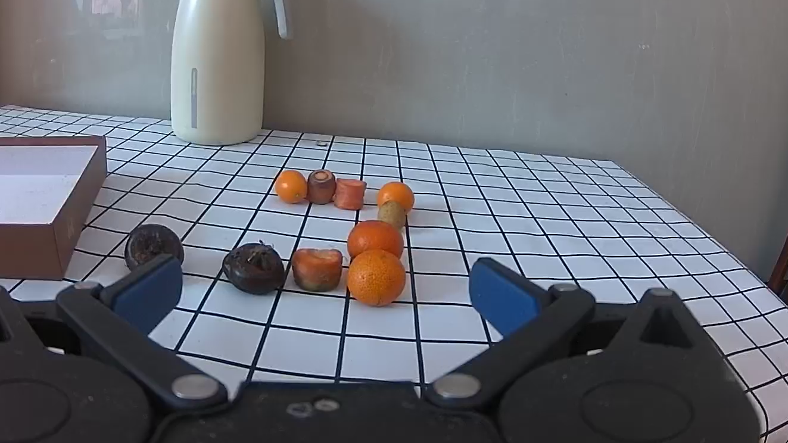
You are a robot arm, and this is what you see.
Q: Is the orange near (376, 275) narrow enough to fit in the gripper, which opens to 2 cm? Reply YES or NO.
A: NO
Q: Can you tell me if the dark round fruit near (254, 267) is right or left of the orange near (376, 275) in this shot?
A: Left
